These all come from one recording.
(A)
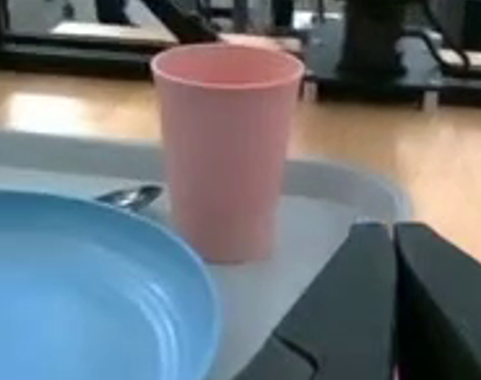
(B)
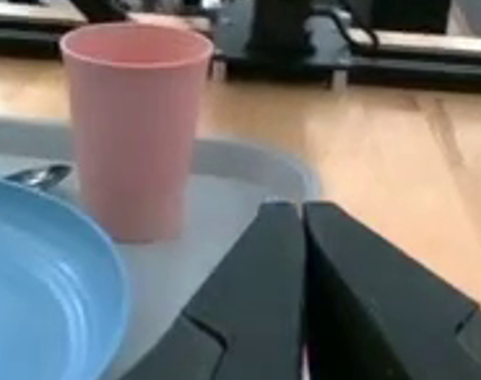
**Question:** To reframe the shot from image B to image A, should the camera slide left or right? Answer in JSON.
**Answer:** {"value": "left"}

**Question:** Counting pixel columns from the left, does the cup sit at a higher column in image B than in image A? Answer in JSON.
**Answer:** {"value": "no"}

